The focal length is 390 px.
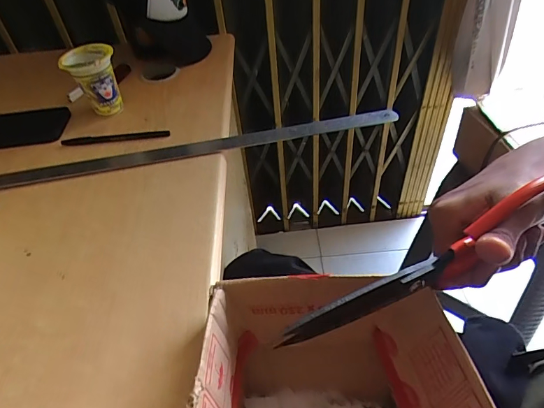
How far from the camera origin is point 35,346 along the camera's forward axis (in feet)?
1.058

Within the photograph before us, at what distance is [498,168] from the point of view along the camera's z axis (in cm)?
28.9

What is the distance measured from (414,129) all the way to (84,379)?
109.6 cm

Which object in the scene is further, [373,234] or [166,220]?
[373,234]

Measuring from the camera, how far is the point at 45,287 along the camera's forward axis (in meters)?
0.365

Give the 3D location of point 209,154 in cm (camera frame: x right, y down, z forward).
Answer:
(-8.0, -6.4, 49.5)

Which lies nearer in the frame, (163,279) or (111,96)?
(163,279)

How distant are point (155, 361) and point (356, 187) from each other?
46.87 inches

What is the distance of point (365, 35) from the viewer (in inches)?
39.58

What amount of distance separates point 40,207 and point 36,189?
0.034 m

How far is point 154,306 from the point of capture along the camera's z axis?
0.342 m

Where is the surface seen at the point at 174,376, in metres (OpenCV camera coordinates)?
(-0.075, 0.134, 0.300)

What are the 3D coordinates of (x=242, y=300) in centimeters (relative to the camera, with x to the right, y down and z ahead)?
(-2.5, 8.0, 32.5)

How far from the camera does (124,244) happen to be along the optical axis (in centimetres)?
39.1

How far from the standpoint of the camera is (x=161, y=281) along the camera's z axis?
0.358 m

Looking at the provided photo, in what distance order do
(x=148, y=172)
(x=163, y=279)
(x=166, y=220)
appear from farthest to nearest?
(x=148, y=172), (x=166, y=220), (x=163, y=279)

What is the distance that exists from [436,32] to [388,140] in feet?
1.037

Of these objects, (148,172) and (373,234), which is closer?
(148,172)

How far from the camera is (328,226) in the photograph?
1420 millimetres

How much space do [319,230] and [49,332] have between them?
1130mm

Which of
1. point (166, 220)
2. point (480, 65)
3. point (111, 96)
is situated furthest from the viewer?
point (480, 65)

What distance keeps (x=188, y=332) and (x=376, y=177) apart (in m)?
1.076

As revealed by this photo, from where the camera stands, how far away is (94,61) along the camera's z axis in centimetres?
49.0
